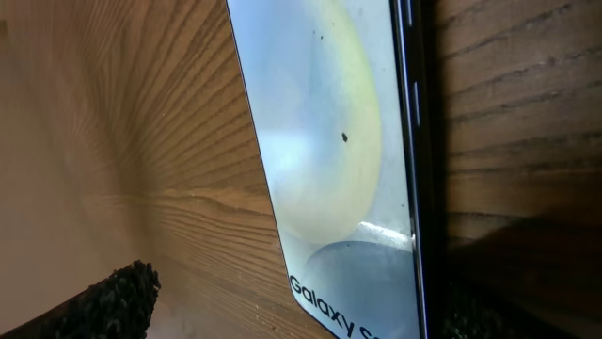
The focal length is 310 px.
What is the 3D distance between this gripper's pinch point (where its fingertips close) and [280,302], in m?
0.096

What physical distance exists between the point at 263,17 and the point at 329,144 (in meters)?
0.049

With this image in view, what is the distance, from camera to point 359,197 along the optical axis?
0.096 meters

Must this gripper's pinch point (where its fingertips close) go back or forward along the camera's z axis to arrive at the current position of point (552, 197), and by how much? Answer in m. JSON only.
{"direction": "back", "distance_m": 0.024}

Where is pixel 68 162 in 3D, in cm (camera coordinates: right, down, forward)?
(-46.2, -1.2, 60.7)

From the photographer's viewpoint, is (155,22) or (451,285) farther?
(155,22)

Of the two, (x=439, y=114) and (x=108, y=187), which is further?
(x=108, y=187)

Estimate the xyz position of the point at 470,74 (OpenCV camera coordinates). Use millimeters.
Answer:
(42, -23, 75)

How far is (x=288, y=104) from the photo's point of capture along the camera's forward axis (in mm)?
108

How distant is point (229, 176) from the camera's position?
173mm

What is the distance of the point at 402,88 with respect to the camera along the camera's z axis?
0.075 m

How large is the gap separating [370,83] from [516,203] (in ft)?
0.158

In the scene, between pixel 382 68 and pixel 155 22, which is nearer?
pixel 382 68

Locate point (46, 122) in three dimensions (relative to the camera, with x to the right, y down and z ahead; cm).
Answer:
(-53.7, -9.7, 64.4)

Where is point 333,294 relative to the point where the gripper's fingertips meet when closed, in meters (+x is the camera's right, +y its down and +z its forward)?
(0.014, 0.015, 0.026)

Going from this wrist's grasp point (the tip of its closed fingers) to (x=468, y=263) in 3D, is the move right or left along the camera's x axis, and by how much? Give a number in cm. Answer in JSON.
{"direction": "right", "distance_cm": 5.1}

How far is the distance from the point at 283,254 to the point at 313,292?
0.023 meters

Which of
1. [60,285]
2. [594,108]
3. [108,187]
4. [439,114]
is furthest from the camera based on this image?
[60,285]

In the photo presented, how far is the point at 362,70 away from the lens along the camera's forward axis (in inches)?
3.22

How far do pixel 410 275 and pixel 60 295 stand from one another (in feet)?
2.905

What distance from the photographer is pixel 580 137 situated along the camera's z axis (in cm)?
6.4

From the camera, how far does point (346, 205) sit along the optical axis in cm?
10.1

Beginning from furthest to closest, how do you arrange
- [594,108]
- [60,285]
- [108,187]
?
[60,285] > [108,187] > [594,108]

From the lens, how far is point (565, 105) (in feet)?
0.212

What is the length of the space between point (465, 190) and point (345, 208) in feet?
0.118

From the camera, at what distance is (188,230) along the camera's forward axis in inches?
9.67

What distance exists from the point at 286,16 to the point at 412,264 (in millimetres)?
85
